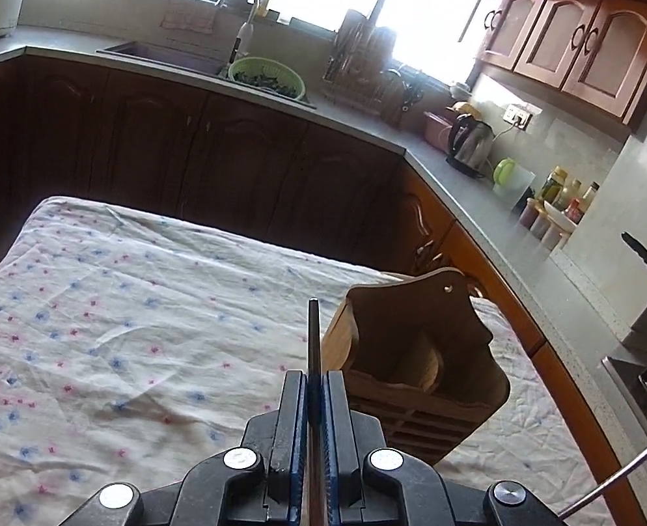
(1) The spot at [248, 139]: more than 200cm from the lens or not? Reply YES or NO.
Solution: NO.
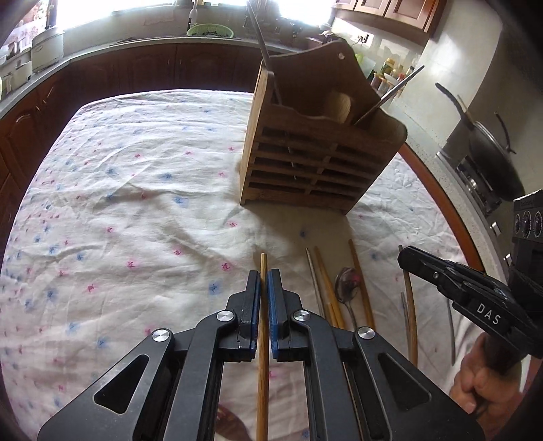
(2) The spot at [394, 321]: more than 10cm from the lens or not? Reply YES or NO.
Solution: YES.
